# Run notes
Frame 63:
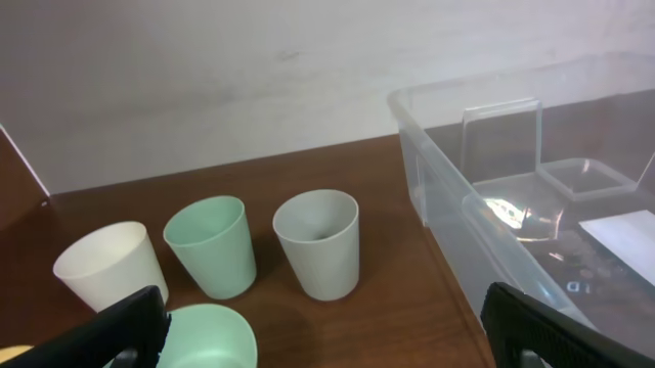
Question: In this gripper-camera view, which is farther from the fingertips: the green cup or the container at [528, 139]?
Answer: the container

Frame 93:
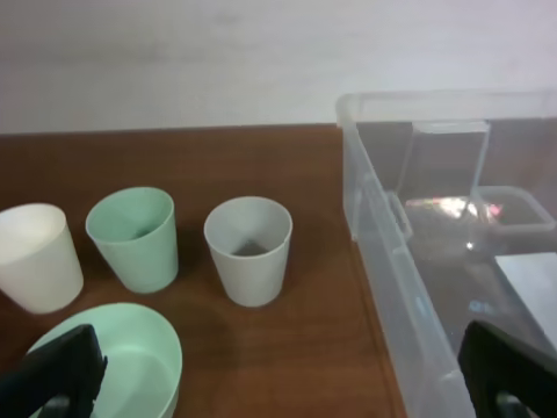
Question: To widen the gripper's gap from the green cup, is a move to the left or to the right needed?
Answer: right

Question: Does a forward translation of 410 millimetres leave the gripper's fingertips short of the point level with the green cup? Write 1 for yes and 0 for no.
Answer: 0

